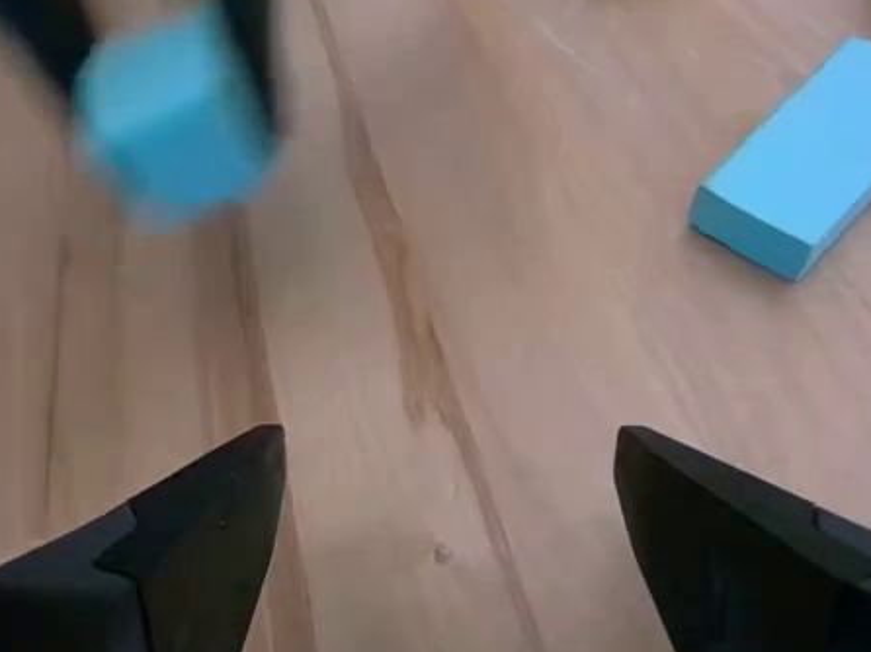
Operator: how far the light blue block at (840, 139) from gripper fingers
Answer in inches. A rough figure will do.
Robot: Distance is 5 in.
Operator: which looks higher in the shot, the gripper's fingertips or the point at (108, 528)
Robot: The gripper's fingertips are higher in the shot.
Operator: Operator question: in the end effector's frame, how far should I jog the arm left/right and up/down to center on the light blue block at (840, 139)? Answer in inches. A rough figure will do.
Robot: Go 4 in to the right and 2 in up.
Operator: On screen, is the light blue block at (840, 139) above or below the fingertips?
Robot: The light blue block at (840, 139) appears above the fingertips in the camera image.
